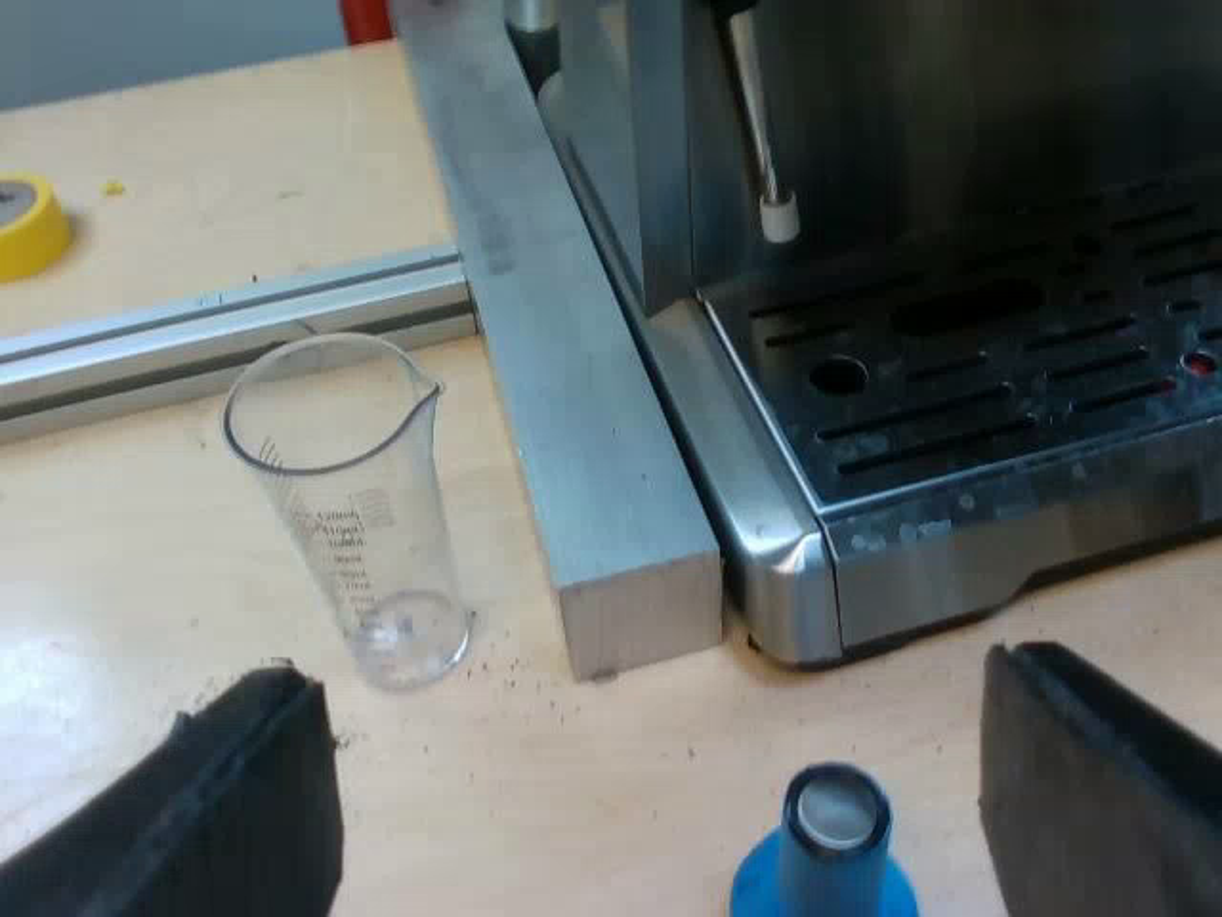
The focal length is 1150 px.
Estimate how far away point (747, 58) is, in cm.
35.6
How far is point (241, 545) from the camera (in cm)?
43.1
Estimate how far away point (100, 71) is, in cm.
76.3
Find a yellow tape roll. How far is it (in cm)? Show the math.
Pixel: (35, 234)
Edge pixels: (35, 176), (35, 272)
Size in pixels = 272 - 176 = 96 px
Physical size: about 4.9 cm
Distance = focal length * physical size / size in pixels = 1150 * 4.9 / 96 = 58.7 cm
